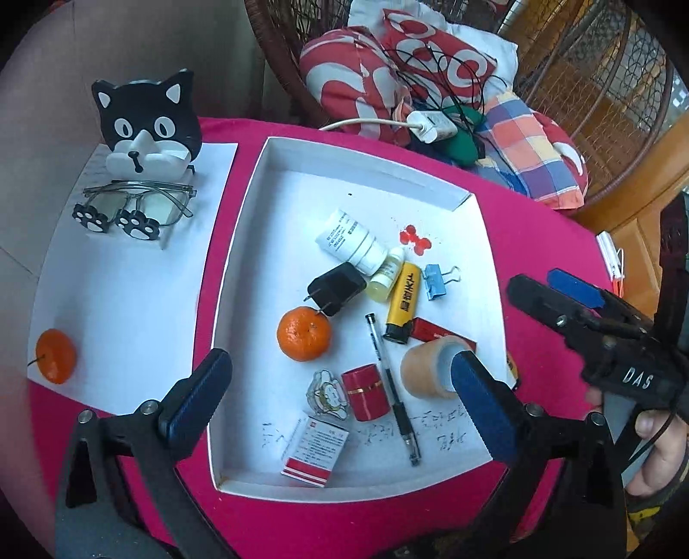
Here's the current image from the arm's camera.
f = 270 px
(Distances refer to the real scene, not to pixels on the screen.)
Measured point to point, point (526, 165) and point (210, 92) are 81.5 centimeters apart.
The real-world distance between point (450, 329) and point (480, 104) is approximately 70.1 centimeters.
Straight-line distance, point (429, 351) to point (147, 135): 31.5 centimeters.
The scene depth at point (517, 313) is 29.9 centimeters.
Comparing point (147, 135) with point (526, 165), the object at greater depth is point (526, 165).
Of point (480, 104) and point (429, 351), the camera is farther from point (480, 104).
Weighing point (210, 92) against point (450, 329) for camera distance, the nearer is point (450, 329).
